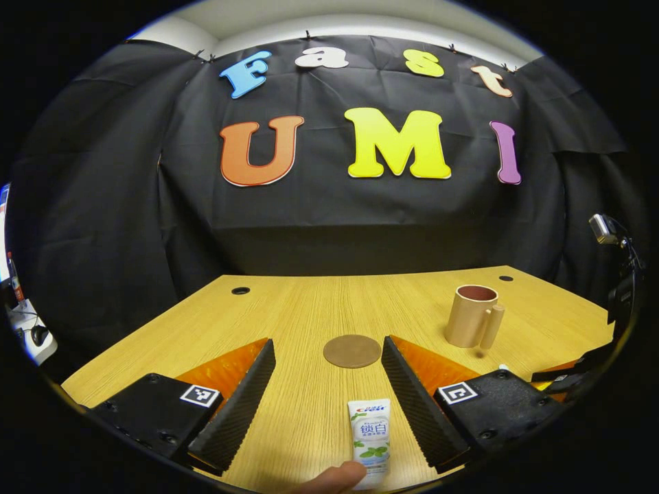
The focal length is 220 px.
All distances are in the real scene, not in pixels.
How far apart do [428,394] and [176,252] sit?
788mm

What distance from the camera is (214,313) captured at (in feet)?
1.345

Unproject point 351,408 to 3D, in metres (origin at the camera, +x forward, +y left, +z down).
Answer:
(0.183, -0.024, 0.206)

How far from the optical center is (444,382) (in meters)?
0.079

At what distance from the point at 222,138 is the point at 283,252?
0.511m

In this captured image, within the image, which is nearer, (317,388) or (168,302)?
(317,388)

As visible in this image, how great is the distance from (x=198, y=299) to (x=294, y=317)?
0.271 m

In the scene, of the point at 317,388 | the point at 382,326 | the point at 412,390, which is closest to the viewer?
the point at 412,390

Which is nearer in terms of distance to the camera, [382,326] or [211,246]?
[382,326]

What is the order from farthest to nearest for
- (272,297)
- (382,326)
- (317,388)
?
(272,297) > (382,326) > (317,388)

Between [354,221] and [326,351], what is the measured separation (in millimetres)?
442

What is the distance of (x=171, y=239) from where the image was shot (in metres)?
0.605

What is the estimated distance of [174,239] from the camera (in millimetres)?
608

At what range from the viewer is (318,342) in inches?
12.97

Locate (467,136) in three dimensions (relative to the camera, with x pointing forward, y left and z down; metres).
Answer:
(0.597, -0.513, -0.471)

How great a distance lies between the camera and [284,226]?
64.2 cm

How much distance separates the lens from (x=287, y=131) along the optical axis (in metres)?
0.618

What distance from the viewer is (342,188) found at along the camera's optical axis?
2.098ft

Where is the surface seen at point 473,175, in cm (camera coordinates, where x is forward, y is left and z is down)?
(61.3, -50.6, -28.6)

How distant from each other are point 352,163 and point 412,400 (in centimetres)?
67.2

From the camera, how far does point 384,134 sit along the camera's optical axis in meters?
0.617

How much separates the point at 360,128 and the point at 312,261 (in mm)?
514

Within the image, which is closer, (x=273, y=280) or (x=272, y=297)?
(x=272, y=297)
